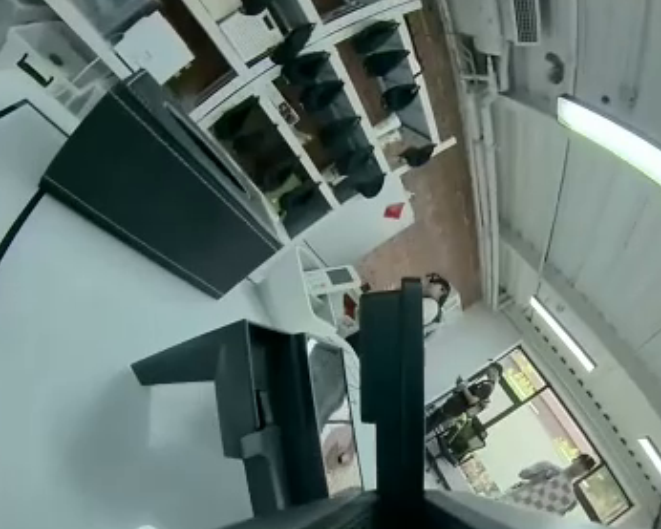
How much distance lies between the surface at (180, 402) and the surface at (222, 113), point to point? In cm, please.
174.6 centimeters
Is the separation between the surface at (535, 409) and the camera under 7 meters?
yep
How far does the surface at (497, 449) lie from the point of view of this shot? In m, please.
3.475 meters
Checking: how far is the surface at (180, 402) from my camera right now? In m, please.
0.197 meters
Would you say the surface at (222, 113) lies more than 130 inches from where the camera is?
nope
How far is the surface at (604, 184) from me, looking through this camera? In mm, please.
1754 millimeters
